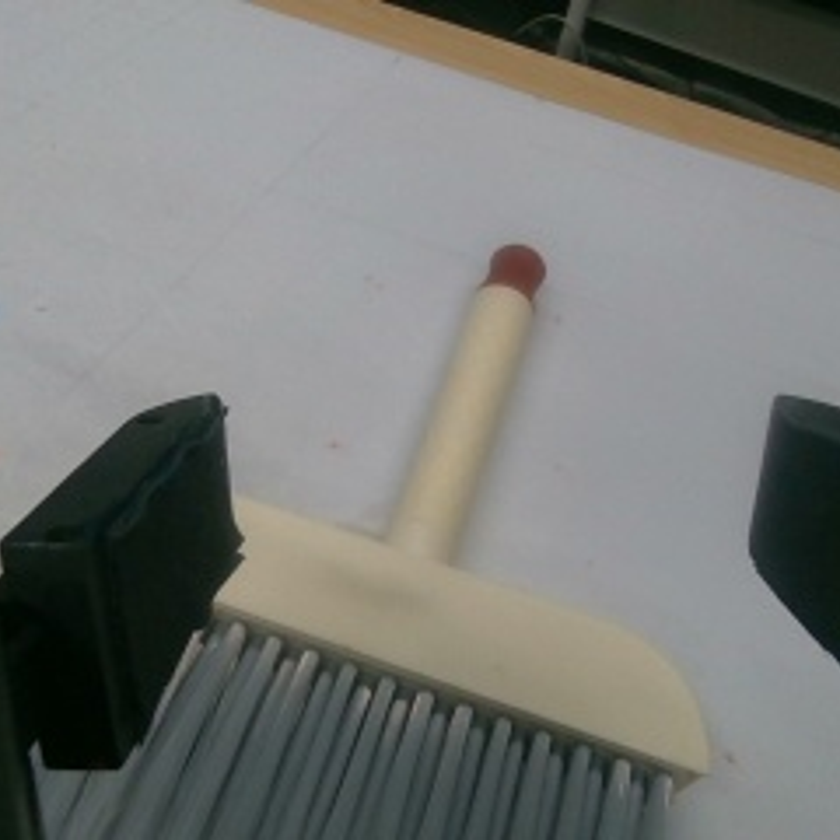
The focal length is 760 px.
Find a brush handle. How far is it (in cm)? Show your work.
Position in the image: (435, 498)
Edges: (442, 392), (498, 412)
Size in the image = sqrt((498 - 442)^2 + (412 - 392)^2) = 59 px
Real size ≈ 2.0 cm
Distance from the camera = focal length * real size / size in the image = 760 * 2.0 / 59 = 25.8 cm
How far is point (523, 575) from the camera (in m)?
0.23
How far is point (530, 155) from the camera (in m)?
0.37
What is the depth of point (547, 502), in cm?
24.3
